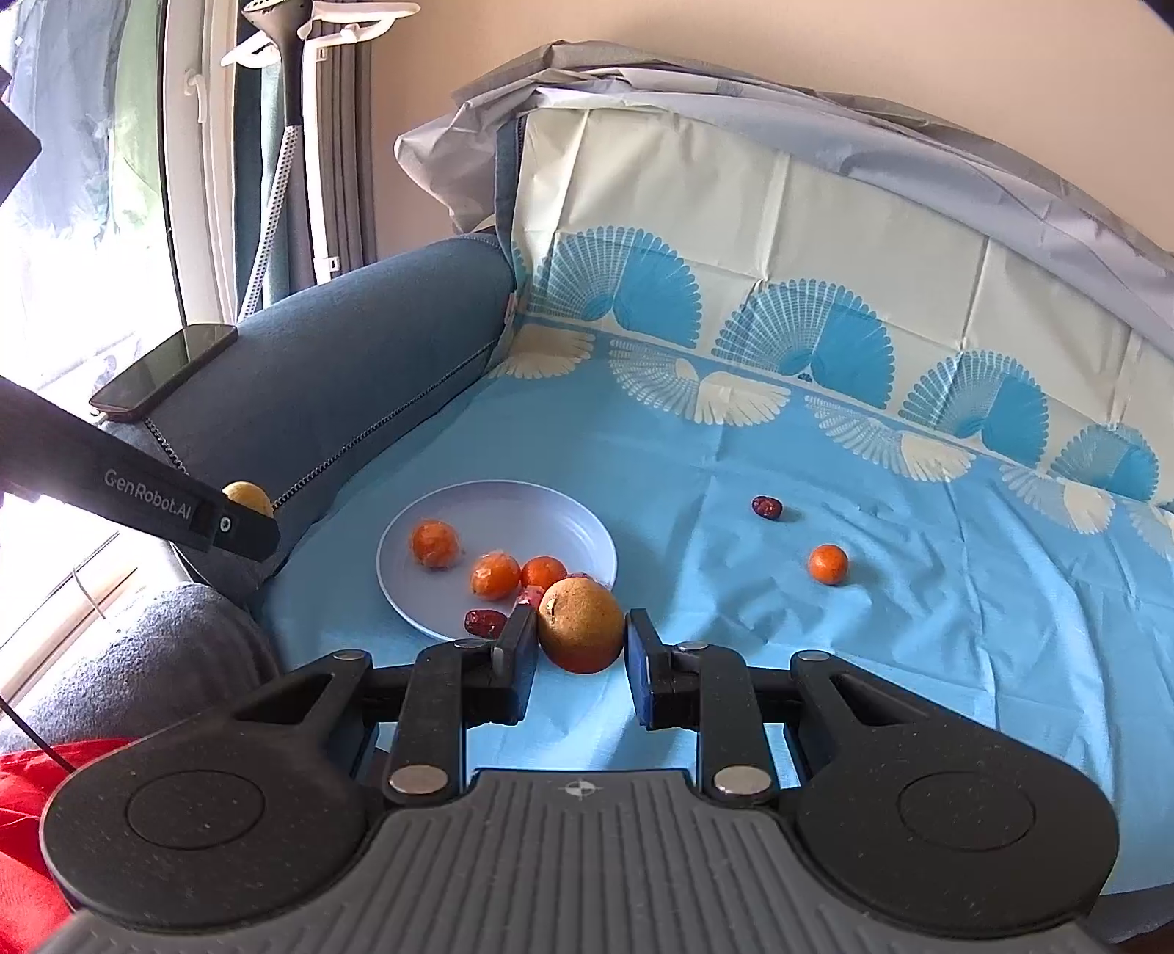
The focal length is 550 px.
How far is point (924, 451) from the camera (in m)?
0.663
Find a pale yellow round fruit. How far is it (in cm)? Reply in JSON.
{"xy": [580, 617], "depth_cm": 12.8}
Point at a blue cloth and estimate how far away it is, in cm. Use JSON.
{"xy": [1025, 624], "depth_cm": 41.6}
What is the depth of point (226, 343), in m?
0.421
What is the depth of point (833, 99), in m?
0.616
